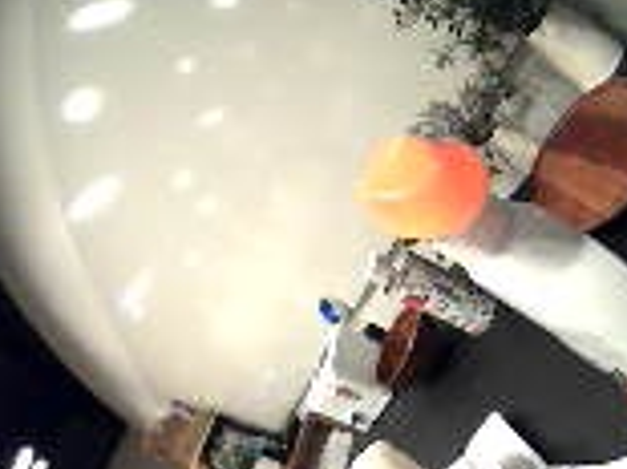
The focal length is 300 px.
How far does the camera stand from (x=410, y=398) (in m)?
0.565

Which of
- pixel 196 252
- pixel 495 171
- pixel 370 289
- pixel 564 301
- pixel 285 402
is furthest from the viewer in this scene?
pixel 285 402

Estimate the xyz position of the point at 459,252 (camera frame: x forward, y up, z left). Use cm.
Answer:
(11.0, -0.5, -5.5)

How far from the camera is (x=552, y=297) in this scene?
0.309 ft

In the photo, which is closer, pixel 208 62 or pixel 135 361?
pixel 208 62

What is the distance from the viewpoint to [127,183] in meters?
0.996

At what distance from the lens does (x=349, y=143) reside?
0.693 metres

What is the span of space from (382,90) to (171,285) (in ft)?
3.578

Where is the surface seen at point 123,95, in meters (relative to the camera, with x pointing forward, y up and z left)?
(0.801, 0.428, 0.537)

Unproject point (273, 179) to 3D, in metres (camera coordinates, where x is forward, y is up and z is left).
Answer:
(0.821, 0.144, 0.105)

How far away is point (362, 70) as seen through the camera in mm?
592

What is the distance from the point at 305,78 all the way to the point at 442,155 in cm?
64.2

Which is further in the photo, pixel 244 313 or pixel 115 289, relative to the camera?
pixel 115 289

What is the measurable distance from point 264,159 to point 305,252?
29.0cm

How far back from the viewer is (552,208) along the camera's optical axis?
35.3 centimetres

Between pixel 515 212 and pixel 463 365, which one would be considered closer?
pixel 515 212

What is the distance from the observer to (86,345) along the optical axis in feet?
8.269

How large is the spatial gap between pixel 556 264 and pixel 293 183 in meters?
0.741

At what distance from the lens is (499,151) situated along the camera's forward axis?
0.475 m

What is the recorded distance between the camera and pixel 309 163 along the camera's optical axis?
760 millimetres

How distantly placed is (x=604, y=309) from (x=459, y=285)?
0.381 m

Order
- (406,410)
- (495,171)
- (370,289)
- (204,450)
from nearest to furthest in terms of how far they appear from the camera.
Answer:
(495,171), (406,410), (370,289), (204,450)

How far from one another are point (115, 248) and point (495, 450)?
1465mm
